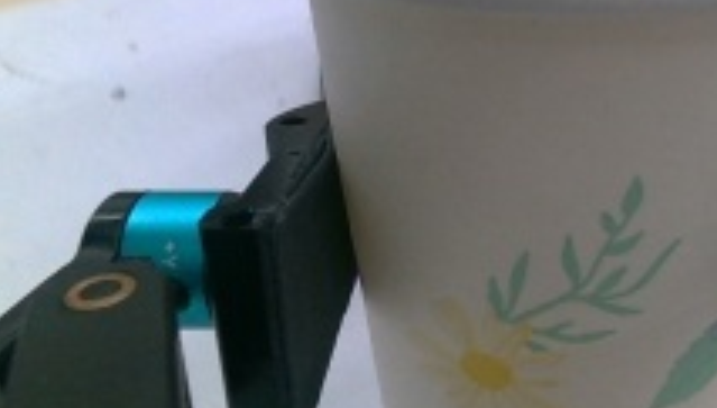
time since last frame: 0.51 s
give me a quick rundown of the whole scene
A pale cup with a decorated side fills the right of the view. A black gripper part with a teal cylinder behind it comes in from the left and is up against the cup. The background is a mostly plain whitish surface with a few faint specks.
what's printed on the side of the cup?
It has a yellow flower with green leafy sprigs.
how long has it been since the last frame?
It has been 0.51 s since the last frame.
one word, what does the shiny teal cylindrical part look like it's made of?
Metal
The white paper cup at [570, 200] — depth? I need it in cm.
6.5 centimeters.
